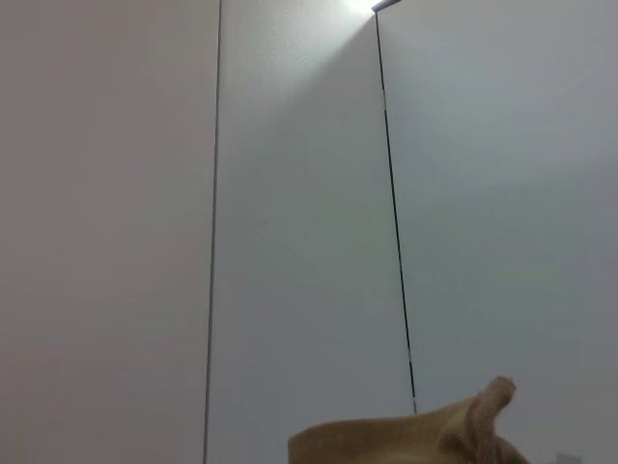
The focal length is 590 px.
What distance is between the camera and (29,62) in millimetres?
519

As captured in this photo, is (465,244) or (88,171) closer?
(88,171)

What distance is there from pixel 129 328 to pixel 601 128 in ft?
2.196

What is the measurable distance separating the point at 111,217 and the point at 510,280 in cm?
54.8

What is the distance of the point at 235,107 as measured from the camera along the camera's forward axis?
722mm

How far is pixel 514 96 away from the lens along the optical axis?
0.913 m

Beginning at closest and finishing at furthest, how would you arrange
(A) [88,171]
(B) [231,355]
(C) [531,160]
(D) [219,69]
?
(A) [88,171] → (B) [231,355] → (D) [219,69] → (C) [531,160]

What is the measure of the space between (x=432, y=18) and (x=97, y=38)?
685mm

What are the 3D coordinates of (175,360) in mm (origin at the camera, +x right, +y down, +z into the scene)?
(-119, 118, 554)

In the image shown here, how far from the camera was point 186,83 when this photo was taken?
0.665 m

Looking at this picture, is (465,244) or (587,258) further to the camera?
(465,244)

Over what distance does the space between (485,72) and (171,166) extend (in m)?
0.587

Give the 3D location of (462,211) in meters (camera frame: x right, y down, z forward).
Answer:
(0.246, -0.036, 0.909)

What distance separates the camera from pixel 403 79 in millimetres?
1070

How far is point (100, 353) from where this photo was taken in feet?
1.633

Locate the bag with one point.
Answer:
(425,435)

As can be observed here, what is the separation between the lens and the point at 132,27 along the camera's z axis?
2.043ft

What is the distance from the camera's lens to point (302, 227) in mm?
767
